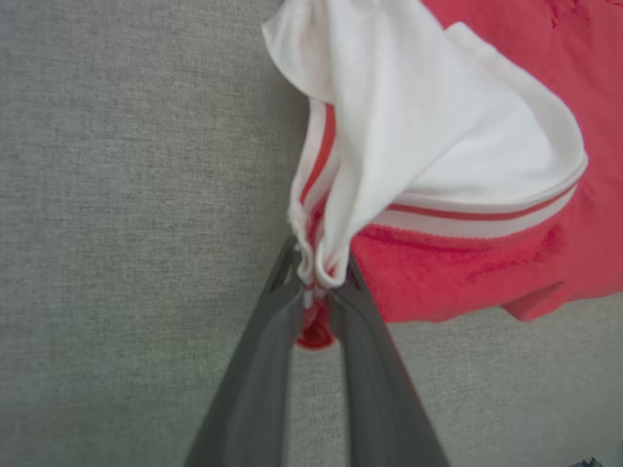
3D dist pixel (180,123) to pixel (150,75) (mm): 21
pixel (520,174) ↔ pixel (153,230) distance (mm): 134
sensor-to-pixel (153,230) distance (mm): 111
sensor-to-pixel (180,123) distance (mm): 116
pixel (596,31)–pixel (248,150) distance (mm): 257
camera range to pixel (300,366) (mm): 129
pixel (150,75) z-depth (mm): 114
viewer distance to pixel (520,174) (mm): 114
